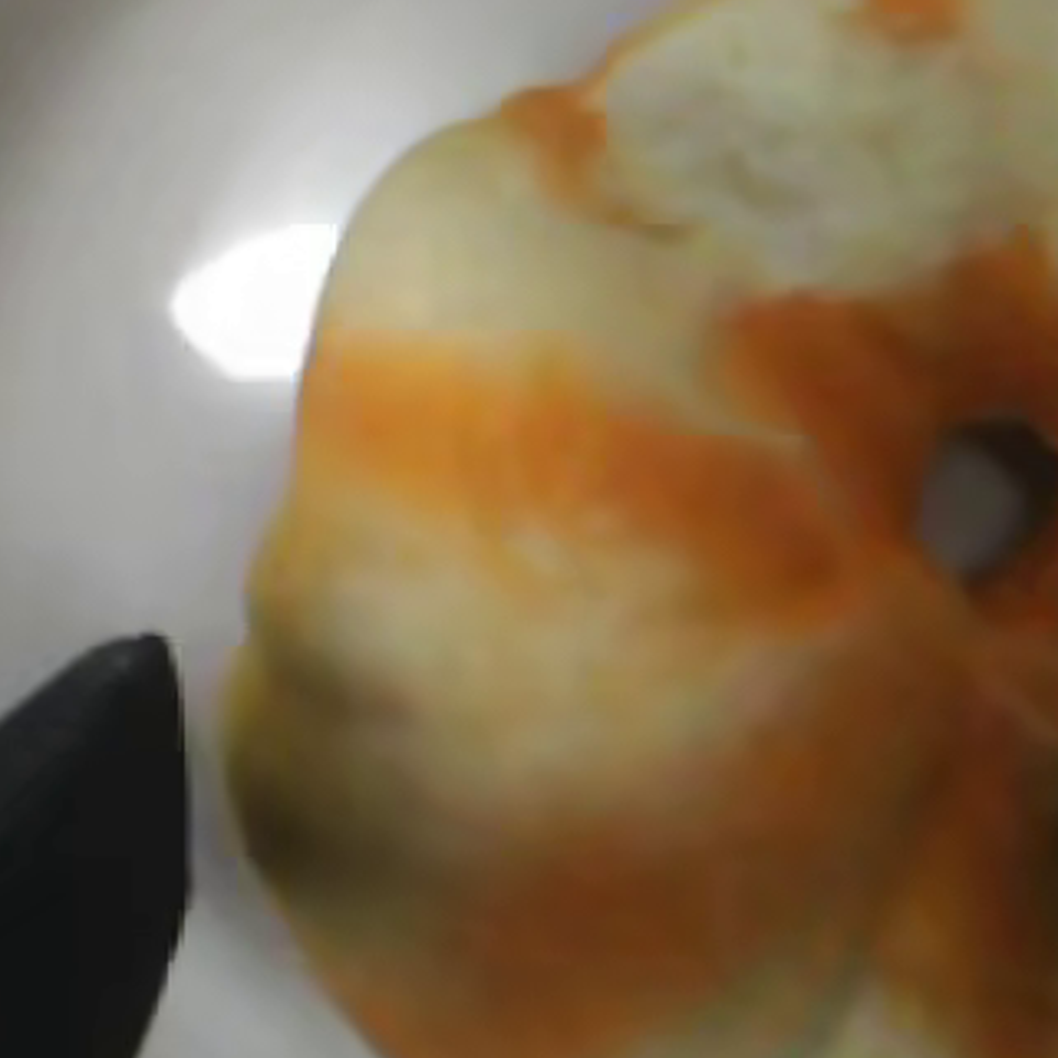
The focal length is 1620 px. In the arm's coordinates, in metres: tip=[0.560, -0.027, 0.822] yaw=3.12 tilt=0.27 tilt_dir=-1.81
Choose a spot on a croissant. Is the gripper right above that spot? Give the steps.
Croissant: at (805, 548)
Where the gripper would land: (637, 755)
Gap right in the image ≈ 0.013 m
Gap up in the image ≈ 0.014 m
Image right, in the arm's axes = (cos(yaw), sin(yaw)) = (cos(3.12), sin(3.12)) = (-1.000, 0.022)
Image up, in the arm's axes = (-sin(yaw), cos(yaw)) = (-0.022, -1.000)
Move = gap right × image right + gap up × image up = 0.013 × (-1.000, 0.022) + 0.014 × (-0.022, -1.000) = (-0.013, -0.014) m
Goal = tip + move = (0.560, -0.027) + (-0.013, -0.014) = (0.547, -0.041) m
Distance to move = √((-0.013)² + (-0.014)²) = 0.019 m
Lined up (within 0.02 m)? 0.019 < 0.02, so yes
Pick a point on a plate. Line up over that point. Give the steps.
Plate: at (18, 252)
Where the gripper would land: (637, 755)
Gap right in the image ≈ -0.054 m
Gap up in the image ≈ 0.035 m
Image right, in the arm's axes = (cos(yaw), sin(yaw)) = (cos(3.12), sin(3.12)) = (-1.000, 0.022)
Image up, in the arm's axes = (-sin(yaw), cos(yaw)) = (-0.022, -1.000)
Move = gap right × image right + gap up × image up = -0.054 × (-1.000, 0.022) + 0.035 × (-0.022, -1.000) = (0.053, -0.036) m
Goal = tip + move = (0.560, -0.027) + (0.053, -0.036) = (0.613, -0.063) m
Distance to move = √(0.053² + (-0.036)²) = 0.064 m
Lined up to begin with (within 0.02 m)? 0.064 ≥ 0.02, so no
